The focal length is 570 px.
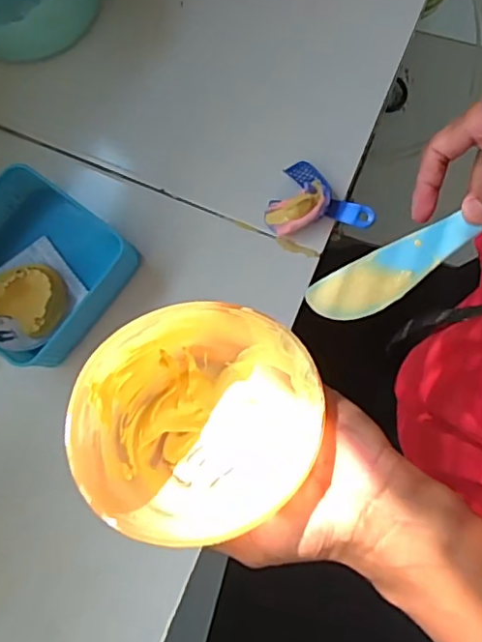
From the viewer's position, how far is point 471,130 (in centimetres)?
30.0

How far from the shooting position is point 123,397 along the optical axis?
345 millimetres

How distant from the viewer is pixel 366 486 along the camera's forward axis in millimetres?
296

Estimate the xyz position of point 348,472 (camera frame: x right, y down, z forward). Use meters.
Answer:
(0.056, 0.072, 0.300)

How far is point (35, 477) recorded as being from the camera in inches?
21.69

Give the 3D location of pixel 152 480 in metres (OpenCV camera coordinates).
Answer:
(-0.047, 0.084, 0.346)

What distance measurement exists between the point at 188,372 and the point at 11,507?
26.7 cm

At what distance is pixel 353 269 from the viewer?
328 mm

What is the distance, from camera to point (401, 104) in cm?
135.4

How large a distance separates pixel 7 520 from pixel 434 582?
38.0cm

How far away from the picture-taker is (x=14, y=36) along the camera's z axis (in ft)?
1.695

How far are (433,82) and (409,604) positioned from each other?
1.385 meters

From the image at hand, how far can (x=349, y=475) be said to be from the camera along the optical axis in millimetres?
300

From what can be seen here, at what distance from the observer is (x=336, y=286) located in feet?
1.079

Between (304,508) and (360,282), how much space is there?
0.398ft

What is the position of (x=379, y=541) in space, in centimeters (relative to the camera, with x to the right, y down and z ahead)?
(6.8, 10.1, 29.0)

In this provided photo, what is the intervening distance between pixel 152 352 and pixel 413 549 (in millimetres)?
170
